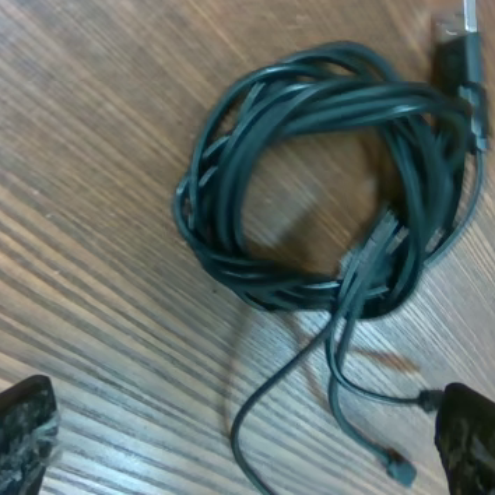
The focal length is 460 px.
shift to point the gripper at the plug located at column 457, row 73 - 2.7 inches right; 2.3 inches up.
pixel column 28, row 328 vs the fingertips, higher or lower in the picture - Higher.
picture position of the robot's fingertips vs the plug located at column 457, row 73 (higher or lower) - Lower.
